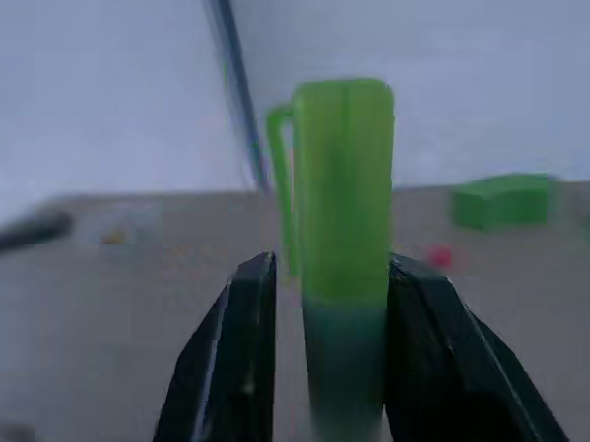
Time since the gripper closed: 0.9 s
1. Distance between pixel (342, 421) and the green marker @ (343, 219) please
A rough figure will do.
Straight line: 4 centimetres.
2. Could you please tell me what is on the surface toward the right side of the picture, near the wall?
It is a green, box-shaped block.
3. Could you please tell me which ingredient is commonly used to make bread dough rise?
Yeast
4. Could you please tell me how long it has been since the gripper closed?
0.9 seconds
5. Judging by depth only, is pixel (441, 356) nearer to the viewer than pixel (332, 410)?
yes
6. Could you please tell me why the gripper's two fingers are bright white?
The gripper's fingers are actually black, not bright white.
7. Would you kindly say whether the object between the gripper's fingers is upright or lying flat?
It is upright.
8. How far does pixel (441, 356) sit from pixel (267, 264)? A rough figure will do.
About 4 centimetres, straight-line.
